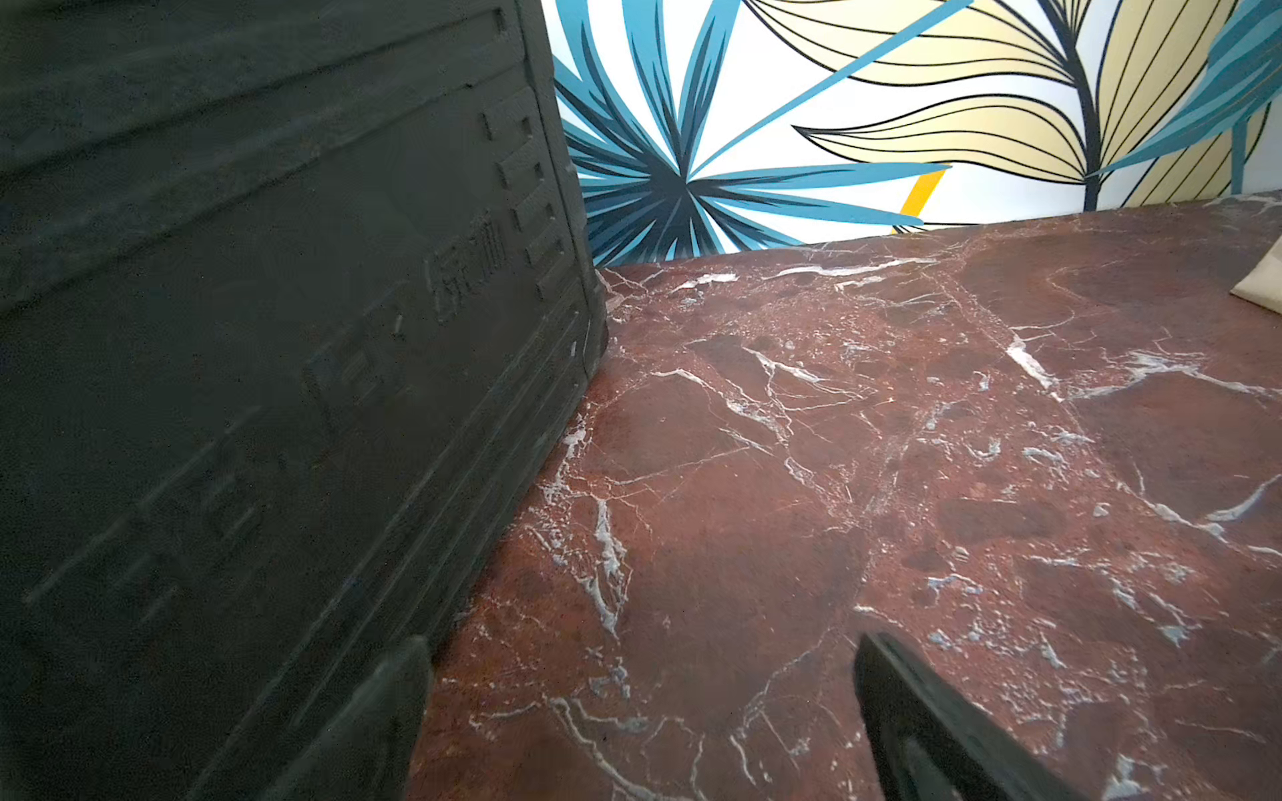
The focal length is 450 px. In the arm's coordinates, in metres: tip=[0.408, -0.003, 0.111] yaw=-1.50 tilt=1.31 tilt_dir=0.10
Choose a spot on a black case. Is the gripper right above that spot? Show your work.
Black case: at (304, 315)
Going straight down, the gripper lands at: (670, 767)
Error right in the picture ≈ -0.085 m
Error up in the picture ≈ 0.065 m
Picture right, in the arm's axes = (cos(yaw), sin(yaw)) = (cos(-1.50), sin(-1.50)) = (0.071, -0.997)
Picture up, in the arm's axes = (-sin(yaw), cos(yaw)) = (0.997, 0.071)
Move = error right × picture right + error up × picture up = -0.085 × (0.071, -0.997) + 0.065 × (0.997, 0.071) = (0.059, 0.089) m
Goal = tip + move = (0.408, -0.003) + (0.059, 0.089) = (0.467, 0.086) m
Length of the move = √(0.059² + 0.089²) = 0.107 m
Lined up (within 0.02 m)? 0.107 ≥ 0.02, so no
